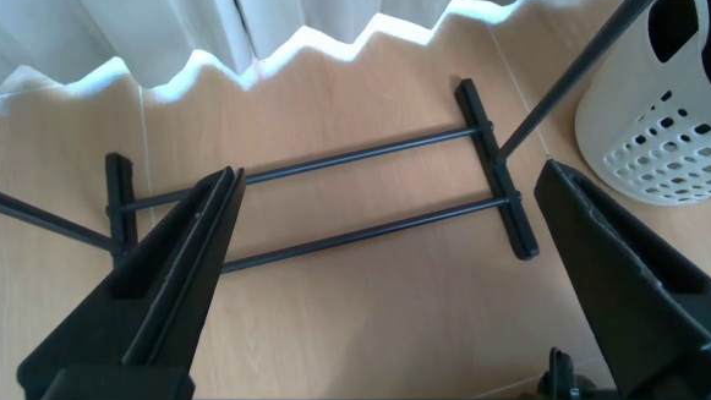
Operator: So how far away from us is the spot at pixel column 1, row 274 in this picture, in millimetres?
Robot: Roughly 756 millimetres from the viewpoint.
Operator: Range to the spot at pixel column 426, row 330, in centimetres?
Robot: About 73.7 centimetres from the camera.
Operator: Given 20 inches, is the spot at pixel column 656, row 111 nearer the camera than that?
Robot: No.
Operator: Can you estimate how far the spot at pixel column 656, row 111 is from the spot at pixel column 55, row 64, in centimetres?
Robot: Best guess: 106.6 centimetres.
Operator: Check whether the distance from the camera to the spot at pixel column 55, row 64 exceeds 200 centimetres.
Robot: No.
